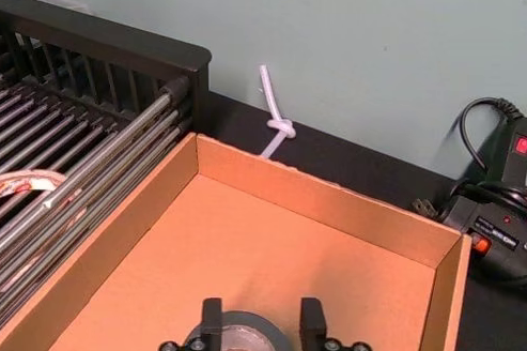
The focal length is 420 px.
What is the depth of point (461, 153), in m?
0.336
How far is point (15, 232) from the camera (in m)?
0.198
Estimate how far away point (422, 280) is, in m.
0.273
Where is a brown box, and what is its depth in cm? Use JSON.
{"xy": [225, 223], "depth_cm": 30.1}
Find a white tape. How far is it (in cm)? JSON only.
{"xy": [22, 181], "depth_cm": 29.7}
